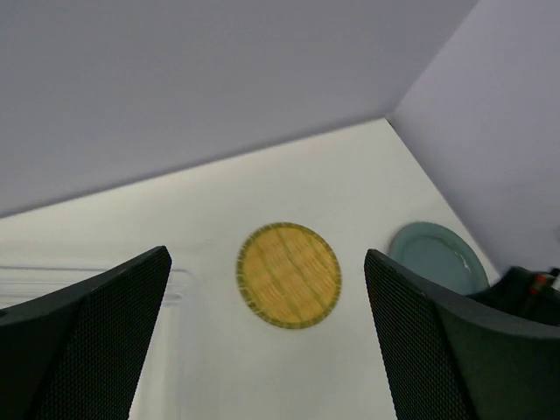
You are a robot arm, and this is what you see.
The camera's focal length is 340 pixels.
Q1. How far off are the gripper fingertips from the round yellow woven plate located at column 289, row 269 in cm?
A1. 42.7

